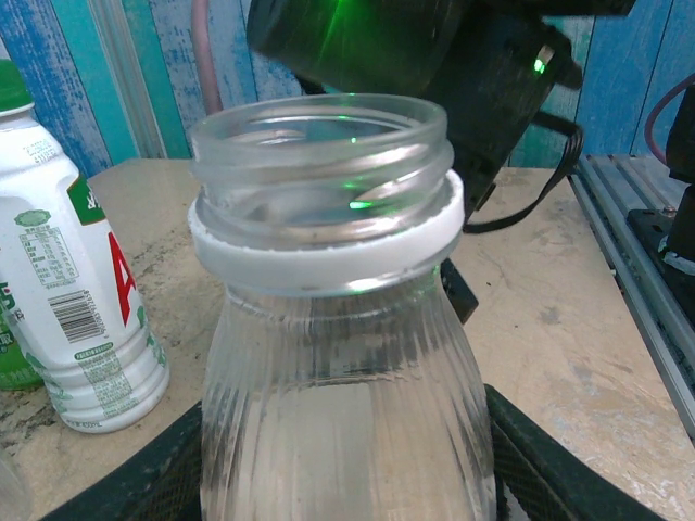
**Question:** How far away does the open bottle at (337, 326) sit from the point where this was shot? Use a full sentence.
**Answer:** The open bottle at (337, 326) lies at roughly 64 mm from the camera.

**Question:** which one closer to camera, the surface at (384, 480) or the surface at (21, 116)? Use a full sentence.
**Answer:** Between the surface at (384, 480) and the surface at (21, 116), the one closer to the camera is the surface at (384, 480).

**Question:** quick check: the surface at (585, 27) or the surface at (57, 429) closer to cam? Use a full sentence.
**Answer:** Checking the surface at (585, 27) against the surface at (57, 429), the one with less depth is the surface at (57, 429).

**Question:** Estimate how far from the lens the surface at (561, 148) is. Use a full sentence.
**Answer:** From where the picture was taken, the surface at (561, 148) is about 620 mm away.

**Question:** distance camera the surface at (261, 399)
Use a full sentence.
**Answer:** Looking through the camera, the surface at (261, 399) is about 66 mm away.

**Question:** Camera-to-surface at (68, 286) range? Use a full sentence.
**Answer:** Measured from the camera, the surface at (68, 286) is 204 mm away.

